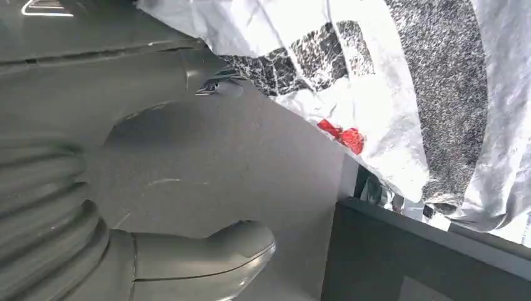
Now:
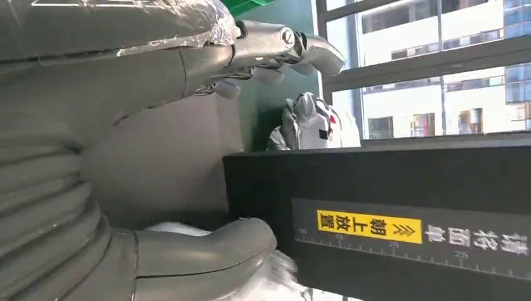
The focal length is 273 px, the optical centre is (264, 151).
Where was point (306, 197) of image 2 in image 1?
[423, 283]
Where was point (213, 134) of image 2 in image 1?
[333, 181]
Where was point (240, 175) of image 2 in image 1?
[350, 227]
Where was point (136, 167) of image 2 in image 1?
[271, 220]
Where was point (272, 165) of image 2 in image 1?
[391, 236]
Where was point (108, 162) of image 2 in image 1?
[253, 219]
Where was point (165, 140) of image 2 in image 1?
[297, 192]
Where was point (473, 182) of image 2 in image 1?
out of view
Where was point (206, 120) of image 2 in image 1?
[332, 168]
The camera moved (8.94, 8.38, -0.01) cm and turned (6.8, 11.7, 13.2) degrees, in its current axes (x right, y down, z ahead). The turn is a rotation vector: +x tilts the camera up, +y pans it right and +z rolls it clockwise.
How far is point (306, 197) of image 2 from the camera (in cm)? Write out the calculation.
In image 1: (423, 283)
Lens distortion: small
With the camera's turn undone = (423, 283) rotated by (-6.8, -11.7, -13.2) degrees = (389, 276)
Shift in x = 389 - 306 = 83 px
Pixels from centre = 389 - 264 = 125 px
Depth = (focal length × move right - pixels from centre × move ahead) / shift = (273 × 8.94 - 125 × (-0.01)) / 83 = (2440.62 - (-1.25)) / 83 = 2441.87 / 83 = 29.4 cm
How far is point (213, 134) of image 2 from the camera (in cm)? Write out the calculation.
In image 1: (333, 181)
Lens distortion: small
With the camera's turn undone = (333, 181) rotated by (-6.8, -11.7, -13.2) degrees = (286, 203)
Shift in x = 286 - 213 = 73 px
Pixels from centre = 286 - 264 = 22 px
Depth = (focal length × move right - pixels from centre × move ahead) / shift = (273 × 8.94 - 22 × (-0.01)) / 73 = (2440.62 - (-0.22)) / 73 = 2440.84 / 73 = 33.4 cm
